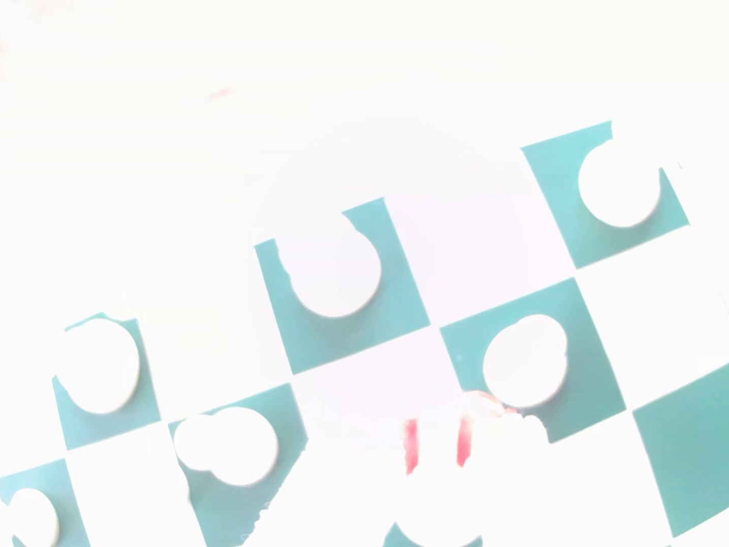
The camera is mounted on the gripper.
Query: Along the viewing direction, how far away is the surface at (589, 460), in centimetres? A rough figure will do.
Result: Around 14 centimetres.
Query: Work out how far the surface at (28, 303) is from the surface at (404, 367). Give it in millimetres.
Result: roughly 122 millimetres
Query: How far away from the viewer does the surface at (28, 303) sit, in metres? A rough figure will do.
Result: Looks like 0.17 metres.
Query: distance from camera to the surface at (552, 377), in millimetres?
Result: Somewhere near 136 millimetres.
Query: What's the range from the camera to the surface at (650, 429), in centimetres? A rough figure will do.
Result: The camera is 14 centimetres from the surface at (650, 429).
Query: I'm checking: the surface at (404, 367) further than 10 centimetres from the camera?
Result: Yes
